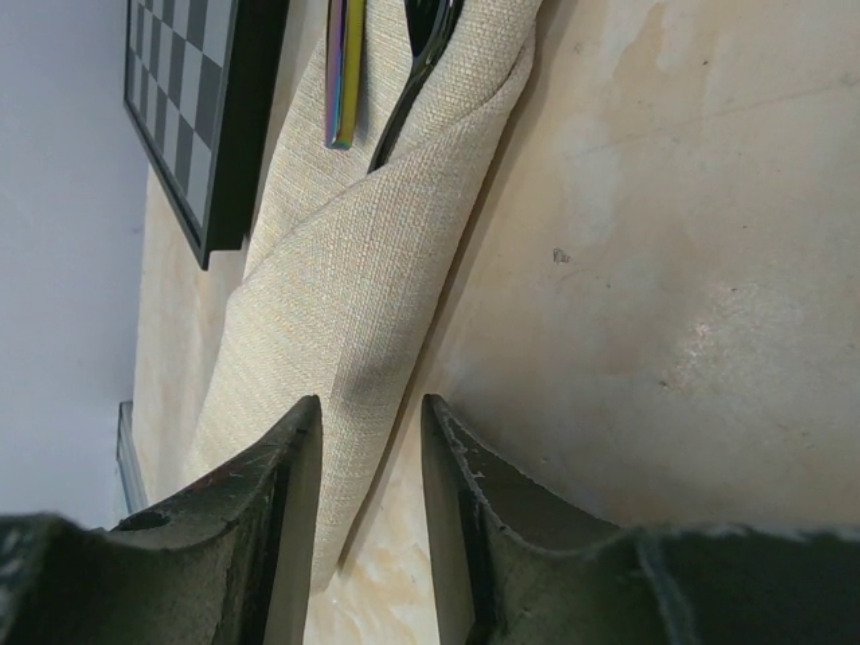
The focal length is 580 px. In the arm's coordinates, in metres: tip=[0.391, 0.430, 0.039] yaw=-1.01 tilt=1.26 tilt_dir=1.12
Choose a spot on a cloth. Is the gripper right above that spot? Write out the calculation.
Cloth: at (356, 231)
Where the gripper would land: (389, 405)
Offset right in the picture ≈ 0.011 m (measured in the arm's xy plane; from this camera angle, the point appears left of the landing spot)
Offset up in the picture ≈ 0.042 m
Picture right, in the arm's axes = (cos(yaw), sin(yaw)) = (cos(-1.01), sin(-1.01)) = (0.532, -0.847)
Picture up, in the arm's axes = (-sin(yaw), cos(yaw)) = (0.847, 0.532)
Move = offset right · picture right + offset up · picture up = 0.011 · (0.532, -0.847) + 0.042 · (0.847, 0.532) = (0.041, 0.013) m
Goal = tip + move = (0.391, 0.430) + (0.041, 0.013) = (0.432, 0.443) m
Distance to move = √(0.041² + 0.013²) = 0.043 m
Lined up (within 0.02 m)? 0.043 ≥ 0.02, so no
